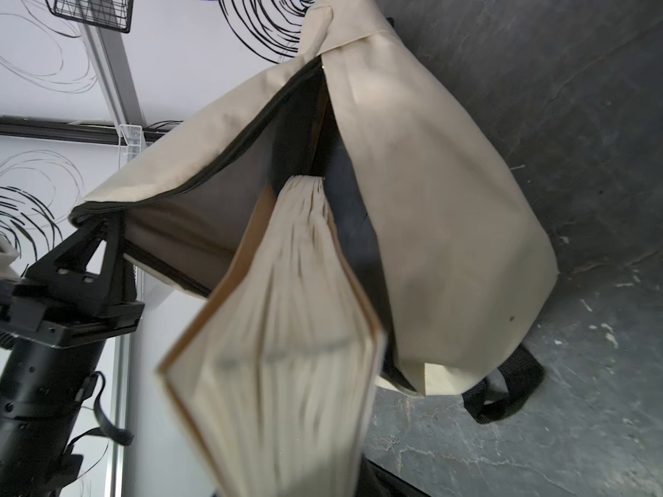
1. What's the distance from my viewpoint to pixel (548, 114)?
203 mm, roughly.
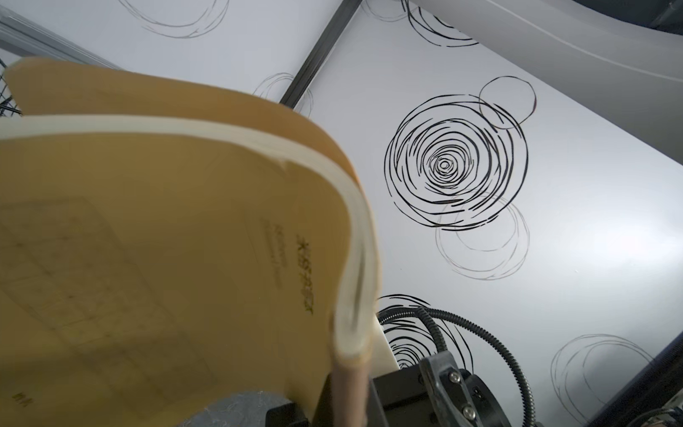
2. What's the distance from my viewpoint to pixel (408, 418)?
203 mm, roughly.
